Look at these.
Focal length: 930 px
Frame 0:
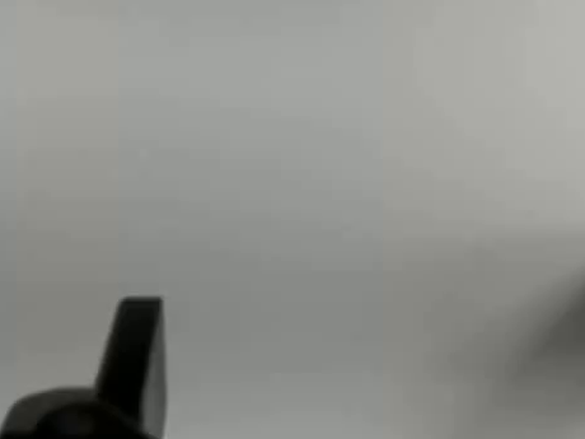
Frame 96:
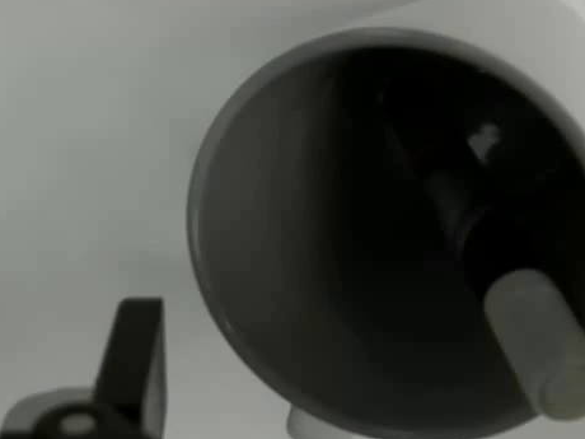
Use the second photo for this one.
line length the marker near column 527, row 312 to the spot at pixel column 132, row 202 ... 213 mm
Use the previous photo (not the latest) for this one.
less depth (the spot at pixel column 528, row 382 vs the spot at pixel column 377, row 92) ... The spot at pixel column 377, row 92
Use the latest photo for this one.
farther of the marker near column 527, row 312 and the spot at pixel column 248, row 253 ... The spot at pixel column 248, row 253
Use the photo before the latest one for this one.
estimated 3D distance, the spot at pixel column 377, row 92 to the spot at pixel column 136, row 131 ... 126 mm
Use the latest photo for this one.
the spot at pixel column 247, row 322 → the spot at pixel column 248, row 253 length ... 18 mm
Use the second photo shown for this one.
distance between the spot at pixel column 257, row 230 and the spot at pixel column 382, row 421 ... 55 mm
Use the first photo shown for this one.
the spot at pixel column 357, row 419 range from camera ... 565 mm
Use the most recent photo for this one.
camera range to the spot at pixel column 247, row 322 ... 207 mm
